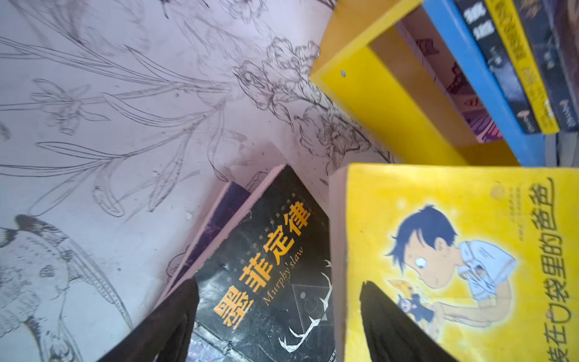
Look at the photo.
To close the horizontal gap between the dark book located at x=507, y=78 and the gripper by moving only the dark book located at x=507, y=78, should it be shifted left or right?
left
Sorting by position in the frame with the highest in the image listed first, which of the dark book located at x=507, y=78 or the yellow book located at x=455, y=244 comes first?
the dark book
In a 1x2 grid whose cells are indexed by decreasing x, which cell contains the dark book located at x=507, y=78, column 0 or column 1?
column 0
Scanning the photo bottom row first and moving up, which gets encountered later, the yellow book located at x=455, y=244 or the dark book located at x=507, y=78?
the dark book
